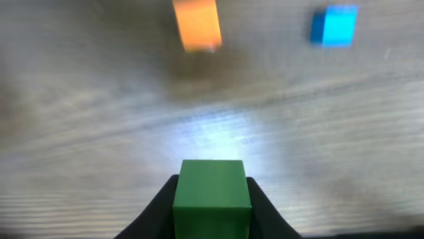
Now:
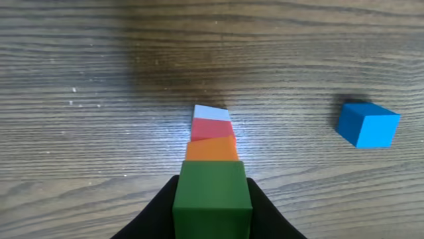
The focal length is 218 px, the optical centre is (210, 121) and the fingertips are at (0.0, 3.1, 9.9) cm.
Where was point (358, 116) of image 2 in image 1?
[321, 15]
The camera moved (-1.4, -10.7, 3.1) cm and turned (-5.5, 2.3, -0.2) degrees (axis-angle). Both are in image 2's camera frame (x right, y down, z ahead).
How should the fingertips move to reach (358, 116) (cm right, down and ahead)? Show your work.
Match in image 1: (321, 15)
Lens distortion: small
With the camera's turn undone = (321, 15) rotated by (5.5, -2.3, 0.2) degrees = (316, -9)
Parallax in y = -9 - 116 = -125 px
Pixels from centre = -9 - 121 = -130 px
Depth = (focal length × move down - pixels from centre × move ahead) / parallax = (218 × (-10.7) - (-130) × 3.1) / (-125) = (-2332.6 - (-403)) / (-125) = -1929.6 / (-125) = 15.4 cm
Right of the camera = (x - centre x) × depth / focal length = (358 - 210) × 15.4 / 218 = 10.5 cm
Down from the camera = (y - centre y) × depth / focal length = (116 - 121) × 15.4 / 218 = -0.4 cm
From the fingertips = (right, down, depth) - fingertips = (10.5, -0.4, 15.4) - (0.0, 3.1, 9.9) = (10.5, -3.5, 5.5) cm
Between the fingers? no
